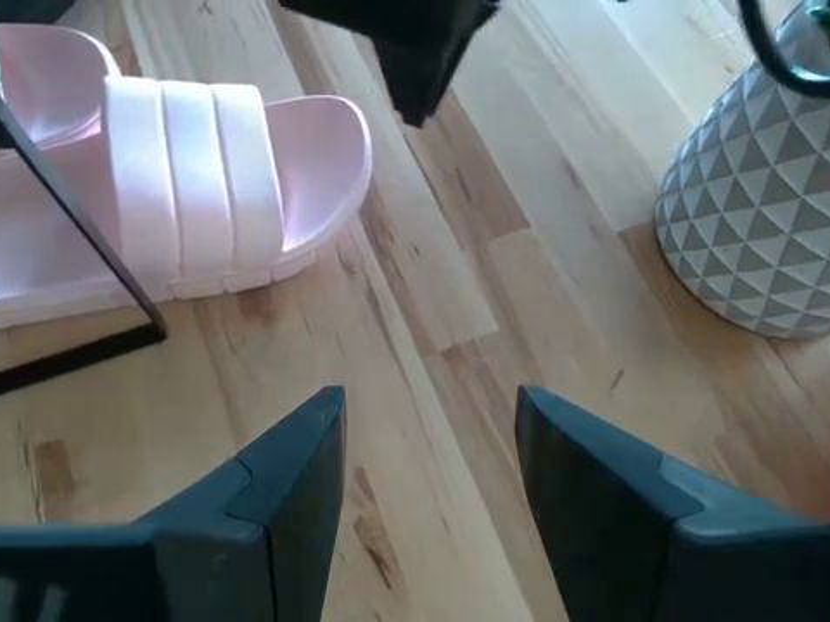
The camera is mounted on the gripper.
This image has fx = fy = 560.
### How far ahead of the fingertips is the pink slide near 220,180, measured along the gripper's pointing direction?
150 mm.

### Vertical misalignment, gripper frame, to the pink slide near 220,180: how much and which way?
24 mm up.

### What is the remaining forward travel for the fingers to reach the small potted green plant near 792,204?
130 mm.

### The pink slide near 220,180, relative to the gripper: left side or right side?
Left.

### how far should the hand go to the side and up or down to be in front of the small potted green plant near 792,204
154 mm right and 17 mm up.

